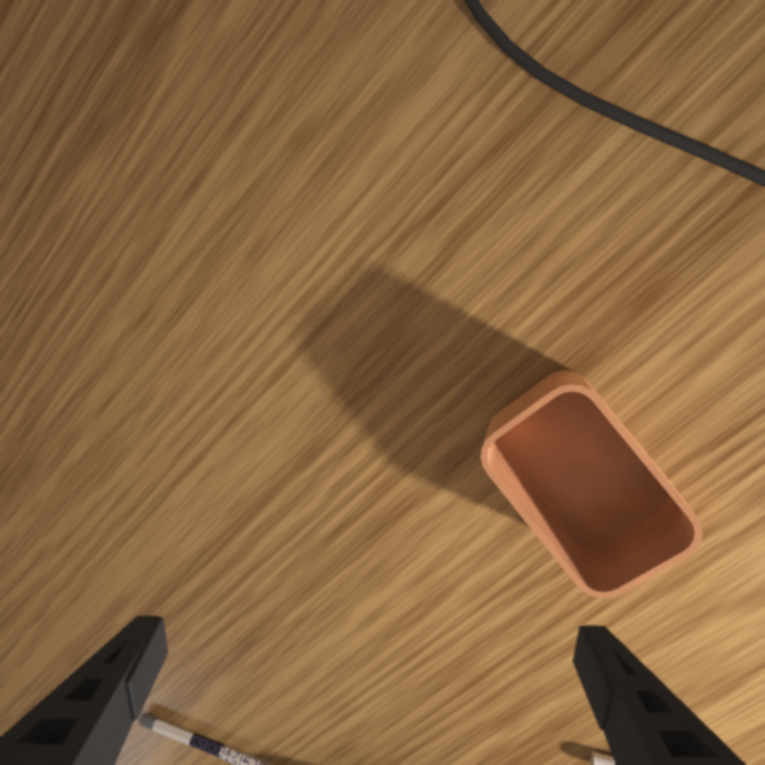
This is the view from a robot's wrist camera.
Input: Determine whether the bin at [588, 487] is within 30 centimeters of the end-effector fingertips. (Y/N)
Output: Y
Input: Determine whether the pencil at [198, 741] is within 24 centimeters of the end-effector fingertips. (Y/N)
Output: N
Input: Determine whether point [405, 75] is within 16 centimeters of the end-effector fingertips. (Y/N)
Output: N
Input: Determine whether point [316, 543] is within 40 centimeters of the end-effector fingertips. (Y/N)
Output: Y
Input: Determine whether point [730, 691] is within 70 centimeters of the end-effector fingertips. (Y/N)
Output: Y
